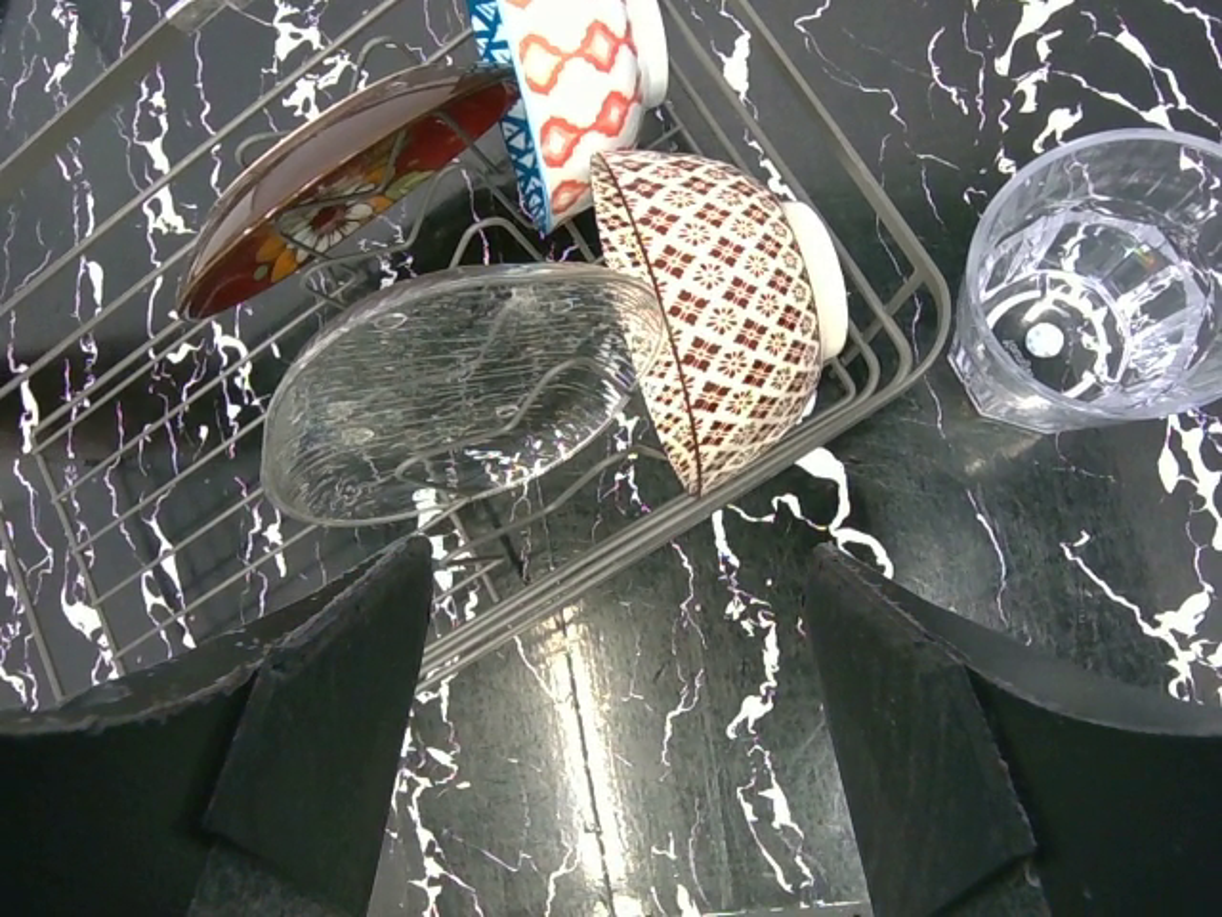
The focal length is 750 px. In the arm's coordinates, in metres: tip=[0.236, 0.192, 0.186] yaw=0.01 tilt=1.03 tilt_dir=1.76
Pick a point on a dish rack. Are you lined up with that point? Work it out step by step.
Dish rack: at (485, 539)
Spot straight below the gripper: (738, 566)
Error right in the picture ~ -0.115 m
Error up in the picture ~ 0.014 m
Picture right, in the arm's axes = (cos(yaw), sin(yaw)) = (cos(0.01), sin(0.01)) = (1.000, 0.010)
Picture up, in the arm's axes = (-sin(yaw), cos(yaw)) = (-0.010, 1.000)
Move = error right * picture right + error up * picture up = -0.115 * (1.000, 0.010) + 0.014 * (-0.010, 1.000) = (-0.115, 0.013) m
Goal = tip + move = (0.236, 0.192) + (-0.115, 0.013) = (0.121, 0.205) m
Distance to move = sqrt((-0.115)**2 + 0.013**2) = 0.116 m
Lined up (within 0.02 m)? 0.116 >= 0.02, so no
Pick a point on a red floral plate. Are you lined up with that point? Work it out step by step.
Red floral plate: at (354, 161)
Spot straight below the gripper: (738, 566)
Error right in the picture ~ -0.097 m
Error up in the picture ~ 0.127 m
Picture right, in the arm's axes = (cos(yaw), sin(yaw)) = (cos(0.01), sin(0.01)) = (1.000, 0.010)
Picture up, in the arm's axes = (-sin(yaw), cos(yaw)) = (-0.010, 1.000)
Move = error right * picture right + error up * picture up = -0.097 * (1.000, 0.010) + 0.127 * (-0.010, 1.000) = (-0.098, 0.126) m
Goal = tip + move = (0.236, 0.192) + (-0.098, 0.126) = (0.138, 0.318) m
Distance to move = sqrt((-0.098)**2 + 0.126**2) = 0.160 m
Lined up (within 0.02 m)? 0.160 >= 0.02, so no
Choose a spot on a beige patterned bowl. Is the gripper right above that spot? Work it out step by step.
Beige patterned bowl: at (739, 266)
Spot straight below the gripper: (738, 566)
Error right in the picture ~ 0.020 m
Error up in the picture ~ 0.087 m
Picture right, in the arm's axes = (cos(yaw), sin(yaw)) = (cos(0.01), sin(0.01)) = (1.000, 0.010)
Picture up, in the arm's axes = (-sin(yaw), cos(yaw)) = (-0.010, 1.000)
Move = error right * picture right + error up * picture up = 0.020 * (1.000, 0.010) + 0.087 * (-0.010, 1.000) = (0.019, 0.087) m
Goal = tip + move = (0.236, 0.192) + (0.019, 0.087) = (0.255, 0.279) m
Distance to move = sqrt(0.019**2 + 0.087**2) = 0.089 m
Lined up (within 0.02 m)? 0.089 >= 0.02, so no
